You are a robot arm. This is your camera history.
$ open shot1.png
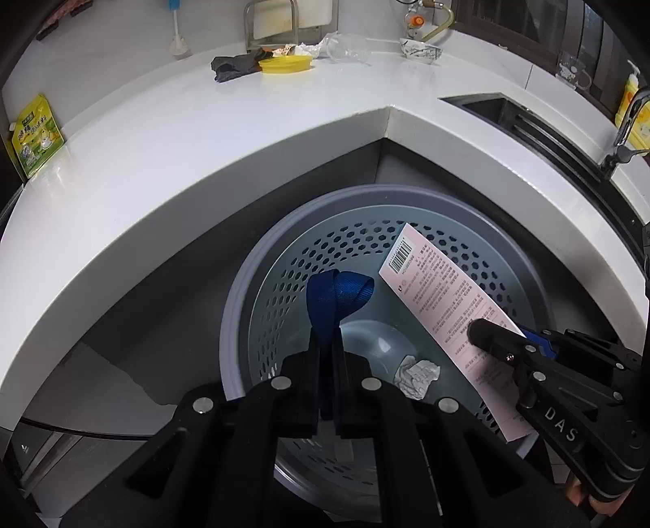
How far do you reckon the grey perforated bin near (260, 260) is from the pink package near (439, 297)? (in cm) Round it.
~13 cm
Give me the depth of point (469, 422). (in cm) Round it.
~5 cm
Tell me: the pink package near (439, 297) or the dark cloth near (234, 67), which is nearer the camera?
The pink package
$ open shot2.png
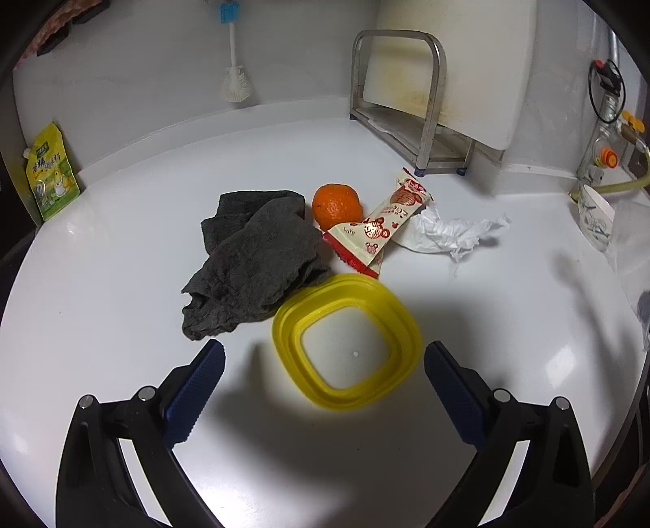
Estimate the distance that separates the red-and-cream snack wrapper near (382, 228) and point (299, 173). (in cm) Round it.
~14 cm
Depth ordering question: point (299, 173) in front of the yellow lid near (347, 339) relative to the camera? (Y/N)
N
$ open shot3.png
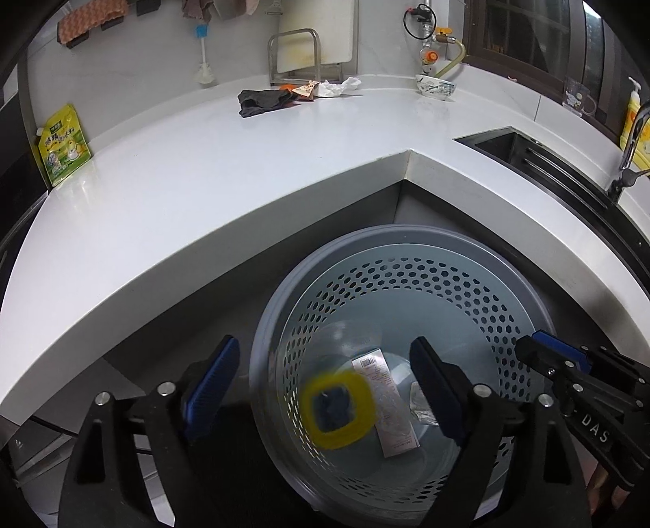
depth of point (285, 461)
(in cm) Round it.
~12 cm
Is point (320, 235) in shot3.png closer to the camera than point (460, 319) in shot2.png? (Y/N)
N
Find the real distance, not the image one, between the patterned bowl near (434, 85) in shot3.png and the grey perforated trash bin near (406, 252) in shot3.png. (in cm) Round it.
~54 cm
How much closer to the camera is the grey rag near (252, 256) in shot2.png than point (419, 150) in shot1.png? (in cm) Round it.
5 cm
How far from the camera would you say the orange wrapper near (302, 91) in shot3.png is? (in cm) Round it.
~36 cm
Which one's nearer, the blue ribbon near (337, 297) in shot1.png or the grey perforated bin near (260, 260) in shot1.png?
The blue ribbon
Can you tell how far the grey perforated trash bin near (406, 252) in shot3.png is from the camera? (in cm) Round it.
~25 cm
